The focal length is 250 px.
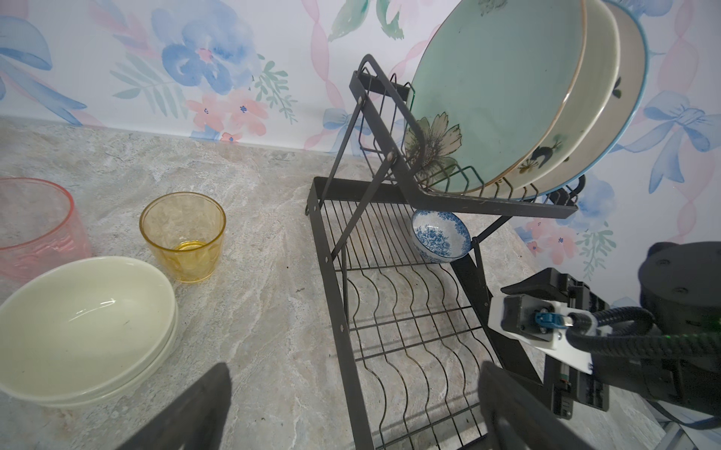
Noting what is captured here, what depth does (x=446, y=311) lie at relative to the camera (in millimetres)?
435

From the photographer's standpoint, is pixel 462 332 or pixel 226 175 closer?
pixel 462 332

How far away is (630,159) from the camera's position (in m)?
0.56

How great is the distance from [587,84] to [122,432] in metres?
0.52

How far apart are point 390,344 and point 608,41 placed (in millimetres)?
386

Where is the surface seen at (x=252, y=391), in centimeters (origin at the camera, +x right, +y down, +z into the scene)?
(-11.9, 17.6, 29.4)

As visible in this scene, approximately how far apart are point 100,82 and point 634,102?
27.15 inches

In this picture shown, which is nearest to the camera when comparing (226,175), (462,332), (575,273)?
(462,332)

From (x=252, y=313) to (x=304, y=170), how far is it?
31.3cm

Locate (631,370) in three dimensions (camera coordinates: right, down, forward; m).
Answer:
(0.232, 0.109, 0.211)

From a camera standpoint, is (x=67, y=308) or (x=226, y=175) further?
(x=226, y=175)

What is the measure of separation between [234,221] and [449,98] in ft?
1.18

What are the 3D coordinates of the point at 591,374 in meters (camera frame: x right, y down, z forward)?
(0.223, 0.126, 0.237)

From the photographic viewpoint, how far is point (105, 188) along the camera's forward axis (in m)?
0.37

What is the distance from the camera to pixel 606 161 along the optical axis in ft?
1.97

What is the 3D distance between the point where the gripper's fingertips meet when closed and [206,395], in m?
0.05

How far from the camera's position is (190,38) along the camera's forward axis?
1.325 ft

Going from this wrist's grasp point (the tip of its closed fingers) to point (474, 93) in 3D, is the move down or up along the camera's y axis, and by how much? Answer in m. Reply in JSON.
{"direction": "up", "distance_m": 0.190}

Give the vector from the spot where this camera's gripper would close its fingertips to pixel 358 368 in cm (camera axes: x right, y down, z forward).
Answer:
(0.6, 12.6, 25.4)

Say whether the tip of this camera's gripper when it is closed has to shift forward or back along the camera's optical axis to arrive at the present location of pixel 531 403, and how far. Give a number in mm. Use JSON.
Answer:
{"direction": "back", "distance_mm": 23}

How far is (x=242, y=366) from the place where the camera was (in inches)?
12.00

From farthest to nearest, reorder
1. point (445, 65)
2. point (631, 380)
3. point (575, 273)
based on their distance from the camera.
point (575, 273), point (445, 65), point (631, 380)

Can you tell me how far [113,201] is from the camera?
0.36 metres

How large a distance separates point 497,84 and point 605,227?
595 millimetres

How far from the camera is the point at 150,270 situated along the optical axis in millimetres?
250

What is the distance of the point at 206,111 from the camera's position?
0.49 meters

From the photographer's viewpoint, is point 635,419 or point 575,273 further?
point 575,273
